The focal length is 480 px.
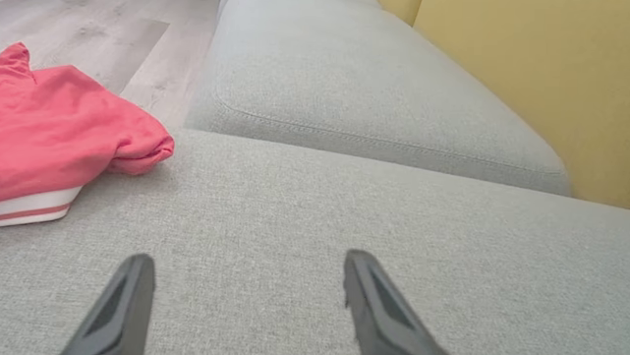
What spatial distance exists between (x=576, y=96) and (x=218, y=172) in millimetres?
683

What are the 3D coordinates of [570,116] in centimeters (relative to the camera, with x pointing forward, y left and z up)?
(83.7, -40.5, 9.5)

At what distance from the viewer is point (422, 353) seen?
0.248 ft

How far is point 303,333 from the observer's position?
0.805 feet

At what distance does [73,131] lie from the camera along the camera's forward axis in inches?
12.47

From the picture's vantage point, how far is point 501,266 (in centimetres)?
34.8

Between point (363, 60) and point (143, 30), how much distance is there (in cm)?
155.1

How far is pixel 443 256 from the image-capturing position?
340mm

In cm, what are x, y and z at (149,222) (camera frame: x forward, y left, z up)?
(29.3, 10.5, -2.8)

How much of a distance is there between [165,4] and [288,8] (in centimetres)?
176.7

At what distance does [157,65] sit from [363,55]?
42.90 inches

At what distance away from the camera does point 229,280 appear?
26.5 centimetres

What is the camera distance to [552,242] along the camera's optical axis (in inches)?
15.91

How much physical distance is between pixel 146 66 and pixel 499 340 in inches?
64.85

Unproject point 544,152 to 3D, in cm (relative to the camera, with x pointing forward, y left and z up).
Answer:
(77.0, -33.7, 3.4)

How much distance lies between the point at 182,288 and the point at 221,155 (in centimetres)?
18.1

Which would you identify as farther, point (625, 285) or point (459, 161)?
point (459, 161)

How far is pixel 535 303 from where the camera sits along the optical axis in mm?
319

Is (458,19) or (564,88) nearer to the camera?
(564,88)

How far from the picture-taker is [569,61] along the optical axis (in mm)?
877

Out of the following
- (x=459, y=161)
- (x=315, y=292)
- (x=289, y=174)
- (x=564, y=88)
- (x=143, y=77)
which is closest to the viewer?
(x=315, y=292)

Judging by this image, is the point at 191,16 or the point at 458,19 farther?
the point at 191,16

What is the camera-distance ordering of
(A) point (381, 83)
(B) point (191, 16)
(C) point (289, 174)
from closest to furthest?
(C) point (289, 174) → (A) point (381, 83) → (B) point (191, 16)
